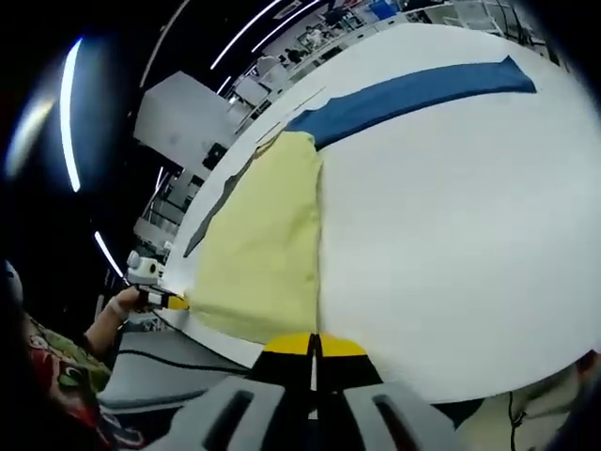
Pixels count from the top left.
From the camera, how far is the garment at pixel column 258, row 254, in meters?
0.213 meters
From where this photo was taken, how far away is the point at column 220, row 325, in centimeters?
21.7 centimeters
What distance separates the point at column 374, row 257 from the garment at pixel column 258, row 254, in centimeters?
13.6 centimeters
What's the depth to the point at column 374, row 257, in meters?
0.119 meters
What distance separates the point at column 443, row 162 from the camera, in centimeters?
10.7 centimeters
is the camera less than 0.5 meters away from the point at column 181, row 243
no
